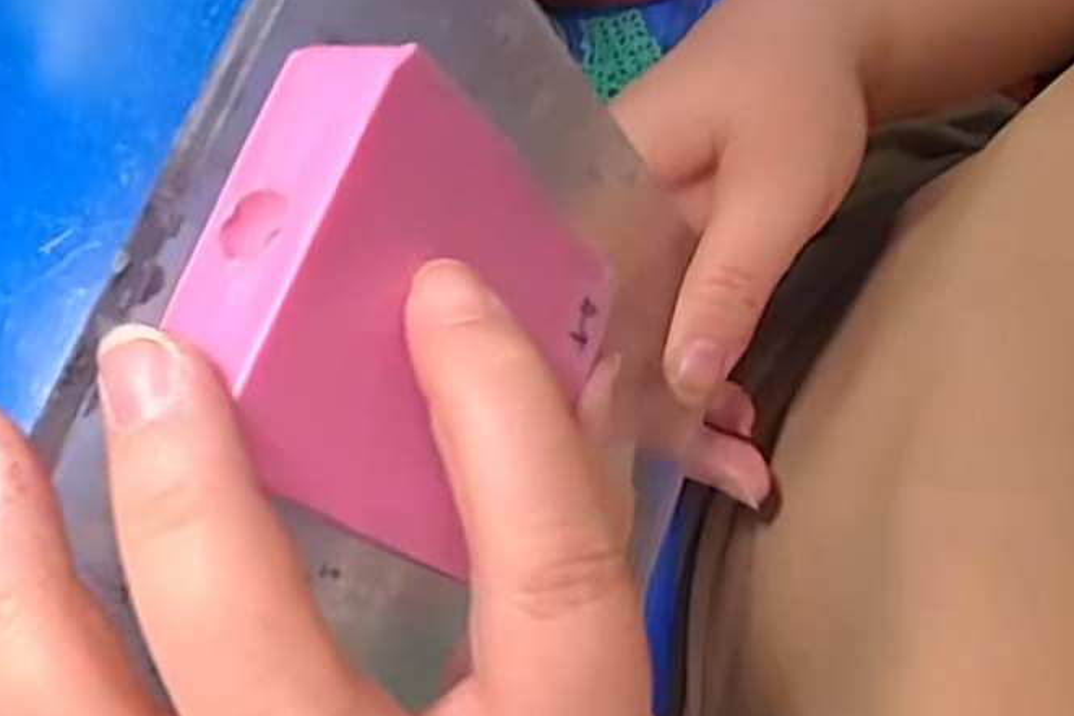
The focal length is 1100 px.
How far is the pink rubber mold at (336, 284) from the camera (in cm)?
15.8
